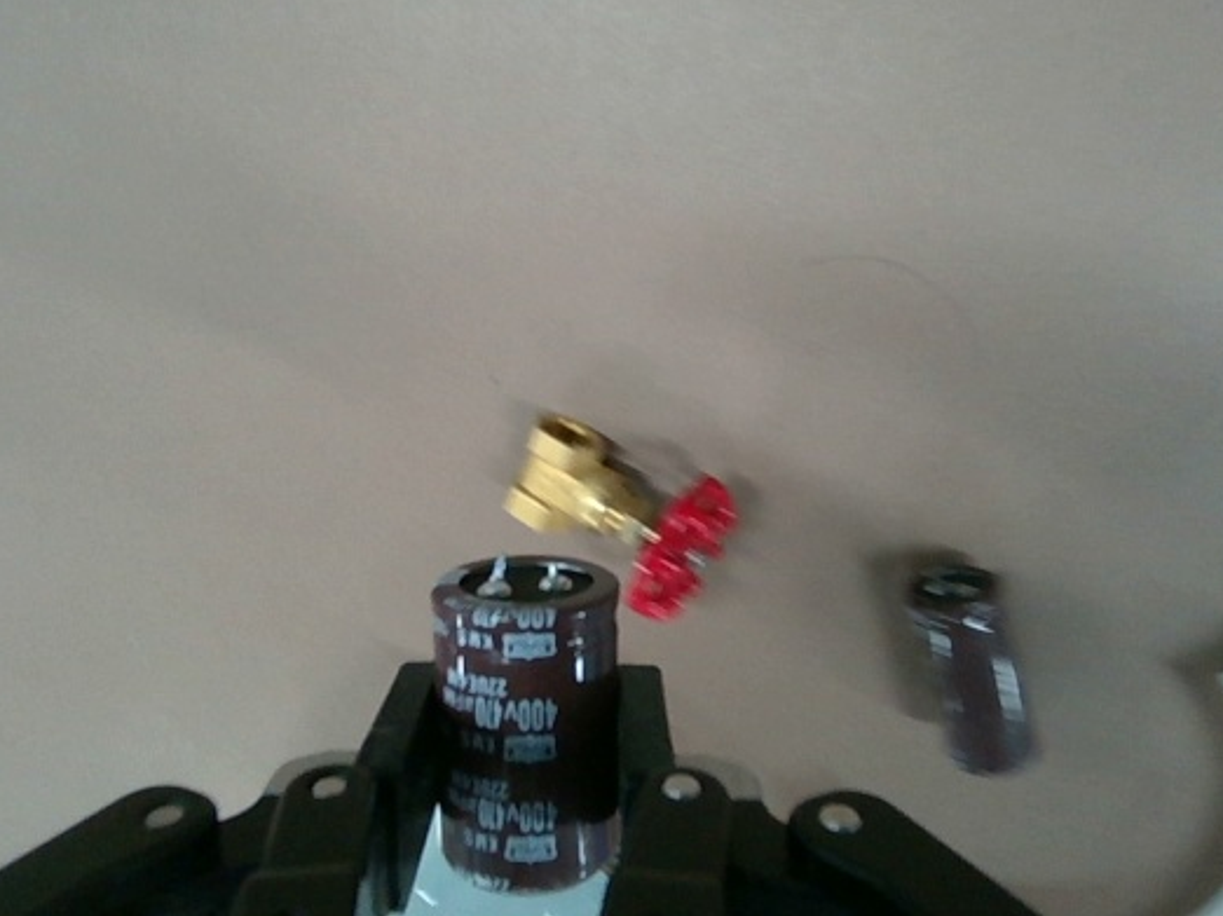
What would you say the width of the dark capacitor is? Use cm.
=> 2.7
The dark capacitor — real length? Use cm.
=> 5.0
